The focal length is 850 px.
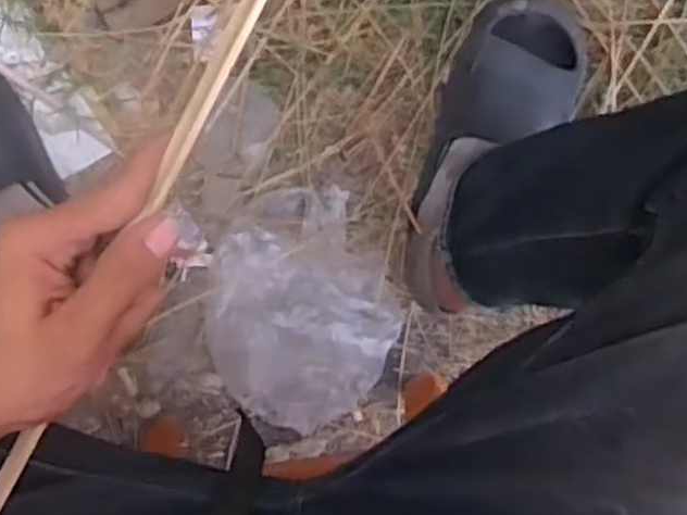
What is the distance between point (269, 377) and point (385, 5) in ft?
1.222

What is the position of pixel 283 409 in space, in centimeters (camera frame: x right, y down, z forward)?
(-5.9, 14.6, 82.1)

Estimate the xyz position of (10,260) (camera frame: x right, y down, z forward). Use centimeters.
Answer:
(-13.8, 0.1, 34.1)

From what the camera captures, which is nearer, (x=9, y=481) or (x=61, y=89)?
(x=9, y=481)

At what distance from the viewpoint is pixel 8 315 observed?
340mm

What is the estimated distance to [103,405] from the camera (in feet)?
2.859

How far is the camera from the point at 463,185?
732 mm

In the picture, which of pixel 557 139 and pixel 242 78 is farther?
pixel 242 78

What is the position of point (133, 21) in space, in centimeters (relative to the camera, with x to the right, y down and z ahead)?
(-19.8, -22.3, 78.0)

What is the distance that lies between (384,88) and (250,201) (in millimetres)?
170

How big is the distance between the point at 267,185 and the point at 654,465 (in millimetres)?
495

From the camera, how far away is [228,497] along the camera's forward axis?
56.3 cm

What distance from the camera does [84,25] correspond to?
78.2cm

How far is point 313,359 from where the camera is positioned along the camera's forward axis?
841 mm

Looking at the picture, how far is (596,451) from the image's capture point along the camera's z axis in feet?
1.482

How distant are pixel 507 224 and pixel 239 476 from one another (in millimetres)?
286

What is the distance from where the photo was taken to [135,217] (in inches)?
14.23

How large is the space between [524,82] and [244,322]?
343 mm

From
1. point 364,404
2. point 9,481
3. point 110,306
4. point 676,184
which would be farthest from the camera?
point 364,404

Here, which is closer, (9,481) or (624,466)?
(9,481)

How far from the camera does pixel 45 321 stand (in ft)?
1.116

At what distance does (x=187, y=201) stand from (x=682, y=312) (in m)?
0.539

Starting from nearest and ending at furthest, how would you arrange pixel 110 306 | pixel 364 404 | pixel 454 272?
pixel 110 306 < pixel 454 272 < pixel 364 404
